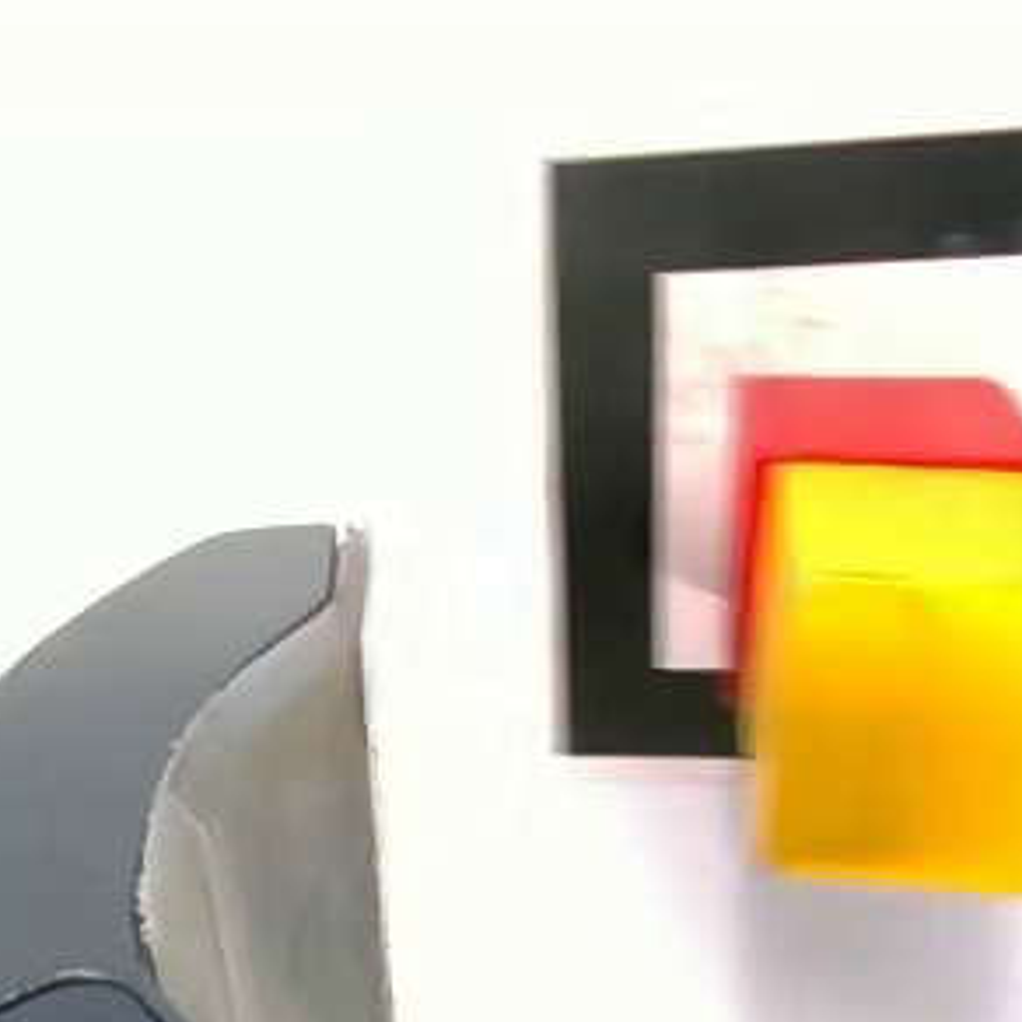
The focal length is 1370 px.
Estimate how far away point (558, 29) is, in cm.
20.4
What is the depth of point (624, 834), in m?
0.265
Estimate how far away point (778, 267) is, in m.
0.213
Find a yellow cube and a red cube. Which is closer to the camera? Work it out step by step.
Yellow cube: at (967, 624), depth ≈ 15.1 cm
Red cube: at (796, 421), depth ≈ 20.2 cm
Comparison: 15.1 < 20.2
Answer: yellow cube
